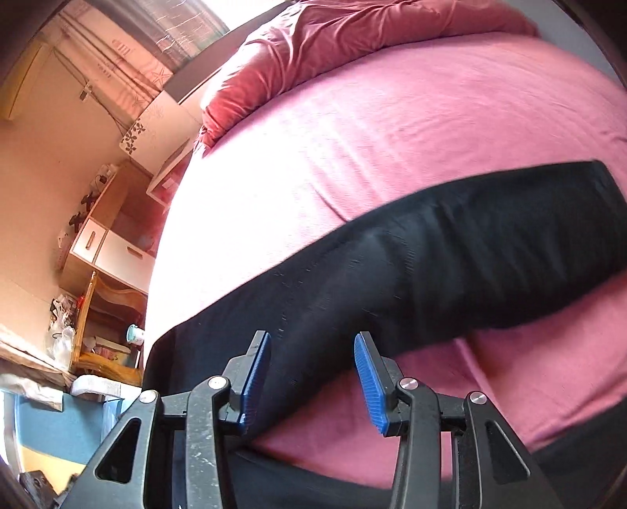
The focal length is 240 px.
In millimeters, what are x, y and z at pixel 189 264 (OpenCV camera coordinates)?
(-241, -16, 435)

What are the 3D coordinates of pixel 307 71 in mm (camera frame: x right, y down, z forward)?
(-11, -680, 600)

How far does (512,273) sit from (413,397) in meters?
0.142

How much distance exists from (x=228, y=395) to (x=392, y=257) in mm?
147

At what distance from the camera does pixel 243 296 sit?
278mm

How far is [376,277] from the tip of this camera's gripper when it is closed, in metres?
0.074

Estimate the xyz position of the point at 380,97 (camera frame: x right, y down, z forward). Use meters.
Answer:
(0.142, -0.354, 0.378)

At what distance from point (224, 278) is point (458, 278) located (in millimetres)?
310

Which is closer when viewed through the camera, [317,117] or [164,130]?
[317,117]

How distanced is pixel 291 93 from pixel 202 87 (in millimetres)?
940

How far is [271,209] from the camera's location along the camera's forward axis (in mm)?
363

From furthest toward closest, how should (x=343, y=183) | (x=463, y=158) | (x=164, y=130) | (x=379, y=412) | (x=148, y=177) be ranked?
(x=148, y=177) → (x=164, y=130) → (x=343, y=183) → (x=463, y=158) → (x=379, y=412)

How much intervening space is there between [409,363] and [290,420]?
0.124 meters

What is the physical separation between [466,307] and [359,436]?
0.138 m

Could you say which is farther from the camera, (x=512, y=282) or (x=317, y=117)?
(x=317, y=117)

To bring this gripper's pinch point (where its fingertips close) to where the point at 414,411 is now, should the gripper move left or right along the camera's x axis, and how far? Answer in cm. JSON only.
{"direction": "right", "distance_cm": 3.3}

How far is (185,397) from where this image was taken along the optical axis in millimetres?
70

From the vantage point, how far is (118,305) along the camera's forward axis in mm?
1039

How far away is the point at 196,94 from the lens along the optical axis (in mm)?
1082

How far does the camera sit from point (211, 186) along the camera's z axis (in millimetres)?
552

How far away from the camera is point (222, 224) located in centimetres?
42.5

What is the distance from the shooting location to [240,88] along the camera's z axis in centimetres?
62.4

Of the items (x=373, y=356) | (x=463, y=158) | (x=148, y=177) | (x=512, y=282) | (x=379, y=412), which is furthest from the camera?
(x=148, y=177)

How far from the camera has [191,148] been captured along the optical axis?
120.1 centimetres

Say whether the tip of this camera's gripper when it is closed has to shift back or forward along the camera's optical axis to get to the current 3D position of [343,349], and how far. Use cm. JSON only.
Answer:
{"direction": "forward", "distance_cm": 5.5}

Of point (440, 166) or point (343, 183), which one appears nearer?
point (440, 166)

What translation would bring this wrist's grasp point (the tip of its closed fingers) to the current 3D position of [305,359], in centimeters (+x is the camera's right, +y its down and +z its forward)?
(-0.5, 3.6, 6.0)
